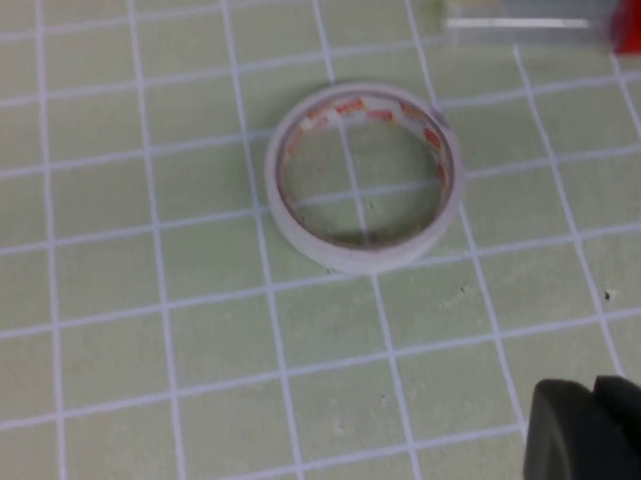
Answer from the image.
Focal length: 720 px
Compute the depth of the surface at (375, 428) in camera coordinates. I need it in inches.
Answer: 13.0
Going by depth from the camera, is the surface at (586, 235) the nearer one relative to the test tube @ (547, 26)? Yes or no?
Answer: yes
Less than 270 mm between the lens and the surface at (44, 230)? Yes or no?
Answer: no
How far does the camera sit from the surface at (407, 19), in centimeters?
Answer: 43.3
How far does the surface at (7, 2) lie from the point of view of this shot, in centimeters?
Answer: 42.9
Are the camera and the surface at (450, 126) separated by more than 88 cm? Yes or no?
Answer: no
